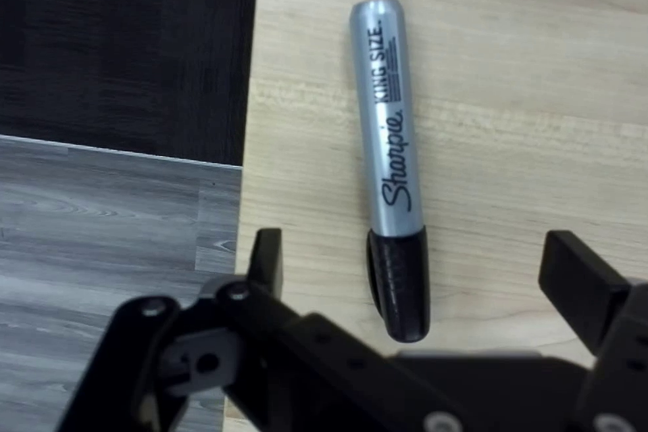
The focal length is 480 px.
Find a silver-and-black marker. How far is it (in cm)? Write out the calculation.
Pixel: (397, 252)
Endpoints: (366, 172), (417, 168)
Apparent span = √((417 − 366)² + (172 − 168)²) = 51 px
True span ≈ 2.0 cm
Distance = focal length × true span / apparent span = 480 × 2.0 / 51 = 18.8 cm
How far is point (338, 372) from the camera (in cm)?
8.3
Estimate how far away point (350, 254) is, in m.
0.218
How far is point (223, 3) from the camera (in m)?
0.955
